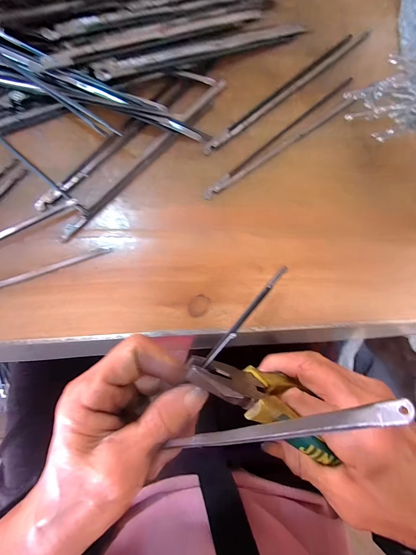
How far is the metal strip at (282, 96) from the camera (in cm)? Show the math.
Endpoints: (205, 153), (364, 32)
True size: about 17.4 cm
Size in pixels = sqrt((364 - 205)^2 + (153 - 32)^2) = 200 px
Focal length: about 260 px
Distance from the camera = focal length * true size / size in pixels = 260 * 17.4 / 200 = 22.6 cm
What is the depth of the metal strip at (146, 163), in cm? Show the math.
Endpoints: (62, 241), (225, 82)
True size: about 18.8 cm
Size in pixels = sqrt((225 - 62)^2 + (241 - 82)^2) = 228 px
Distance from the camera = focal length * true size / size in pixels = 260 * 18.8 / 228 = 21.4 cm
